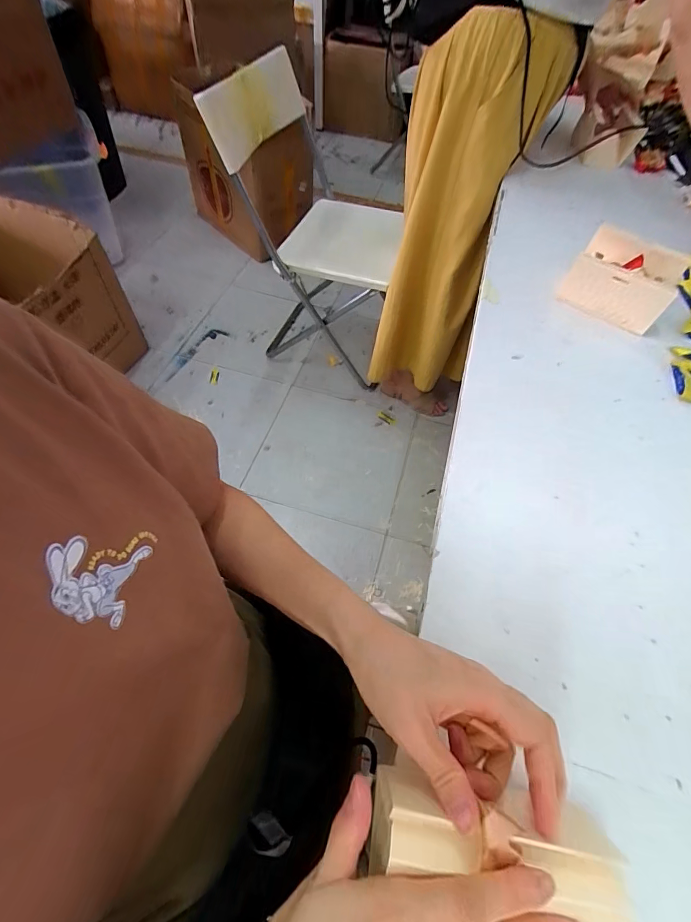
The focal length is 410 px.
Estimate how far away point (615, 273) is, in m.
0.532
